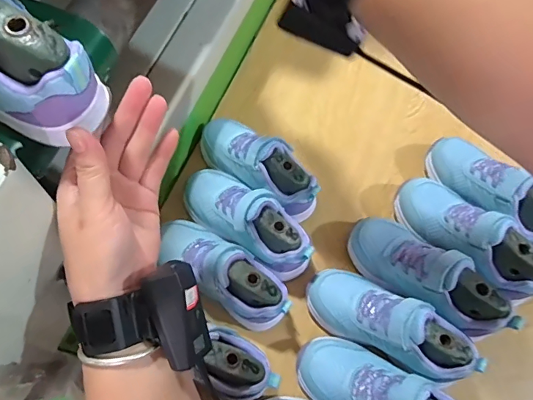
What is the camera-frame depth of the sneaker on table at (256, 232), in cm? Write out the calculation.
Opposite edges: (189, 178), (310, 259)
Real size across the view ≈ 17.0 cm
Size in the image = √((310 - 189)² + (259 - 178)²) = 146 px
Focal length ≈ 430 px
Distance = focal length × real size / size in the image = 430 × 17.0 / 146 = 50.1 cm
